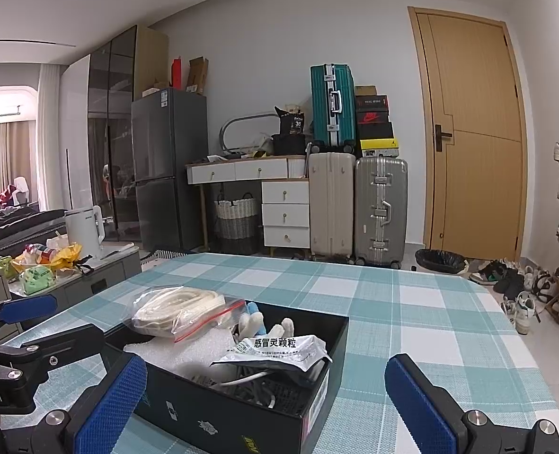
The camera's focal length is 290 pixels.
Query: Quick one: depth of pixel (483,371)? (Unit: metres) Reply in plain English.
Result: In this image, the depth of pixel (483,371) is roughly 0.23 m.
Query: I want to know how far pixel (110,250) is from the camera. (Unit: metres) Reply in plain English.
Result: From where the picture was taken, pixel (110,250) is about 1.12 m away.
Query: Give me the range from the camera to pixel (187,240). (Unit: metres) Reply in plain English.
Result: The distance between the lens and pixel (187,240) is 2.39 m.
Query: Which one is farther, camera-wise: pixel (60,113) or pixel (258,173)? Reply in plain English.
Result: Seen from the camera, of pixel (60,113) and pixel (258,173) the further one is pixel (60,113).
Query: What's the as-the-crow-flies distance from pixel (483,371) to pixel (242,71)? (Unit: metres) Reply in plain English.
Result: Pixel (242,71) lies at a distance from pixel (483,371) of about 2.73 m.
